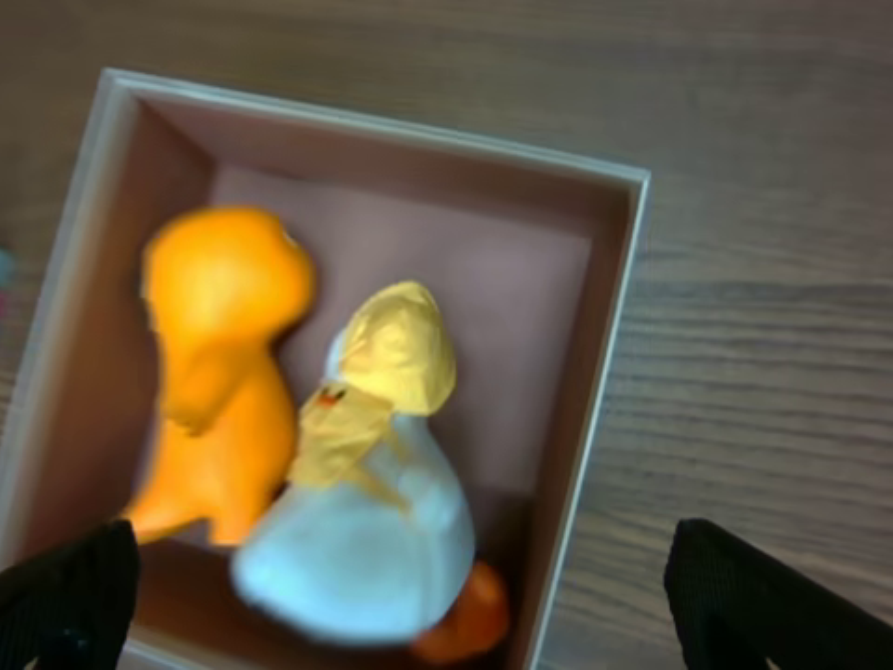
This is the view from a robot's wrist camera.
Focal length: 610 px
the move, not forward, that aims the claw at the box at (486, 216), in mm? Roughly is fine.

Right 42 mm; up 4 mm.

